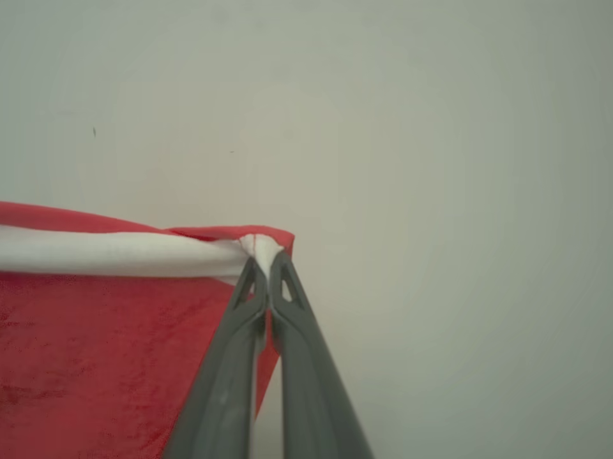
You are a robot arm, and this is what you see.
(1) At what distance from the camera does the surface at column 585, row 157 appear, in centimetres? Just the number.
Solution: 34.1
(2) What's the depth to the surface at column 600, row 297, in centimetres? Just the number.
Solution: 32.7
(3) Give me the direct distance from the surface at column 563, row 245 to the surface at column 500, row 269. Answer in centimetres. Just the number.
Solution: 6.3
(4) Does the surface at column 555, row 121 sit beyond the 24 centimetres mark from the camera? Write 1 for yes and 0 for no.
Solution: 1
